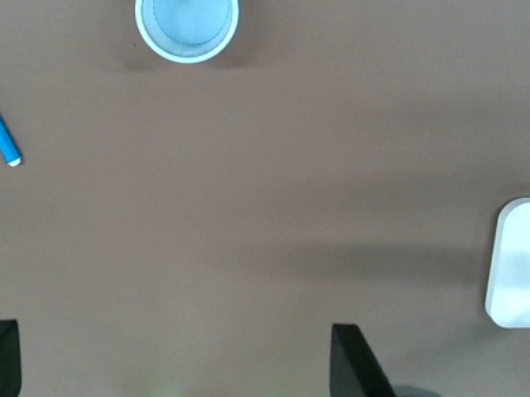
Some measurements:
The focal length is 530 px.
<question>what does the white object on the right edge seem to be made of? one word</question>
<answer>plastic</answer>
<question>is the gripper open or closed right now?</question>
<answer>it's open, with its two dark fingers spread apart.</answer>
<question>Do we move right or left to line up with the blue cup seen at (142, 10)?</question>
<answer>left</answer>
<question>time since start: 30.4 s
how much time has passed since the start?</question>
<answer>30.4 seconds</answer>
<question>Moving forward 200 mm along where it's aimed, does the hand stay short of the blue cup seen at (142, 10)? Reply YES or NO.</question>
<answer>YES</answer>
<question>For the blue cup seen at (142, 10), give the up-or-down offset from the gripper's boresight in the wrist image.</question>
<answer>up by 142 mm</answer>
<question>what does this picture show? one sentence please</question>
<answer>a plain brownish surface seen from above, with a round light blue thing with a white rim, the end of a blue stick-like item, a white rounded object and dark gripper fingers around the edges.</answer>
